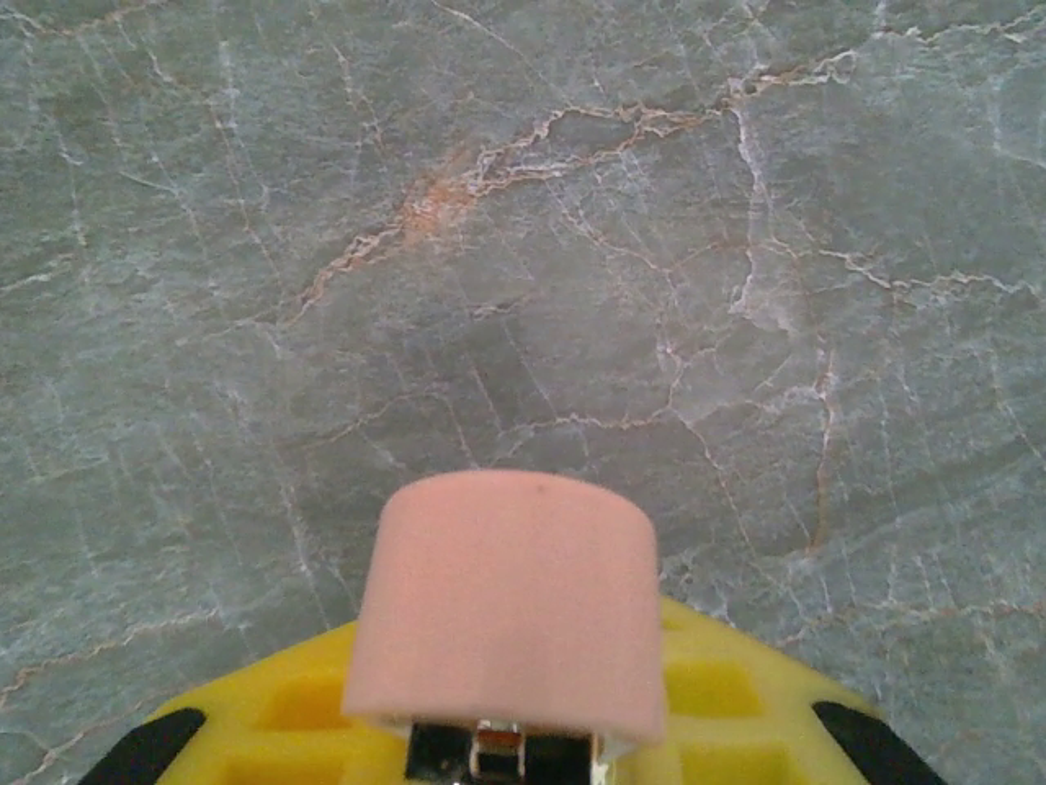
1. The stapler near x=515, y=614 width? Measure in mm.
It measures about 27 millimeters.
2. What distance is the stapler near x=515, y=614 from the camera at? Measure in mm.
It's roughly 52 millimeters from the lens.
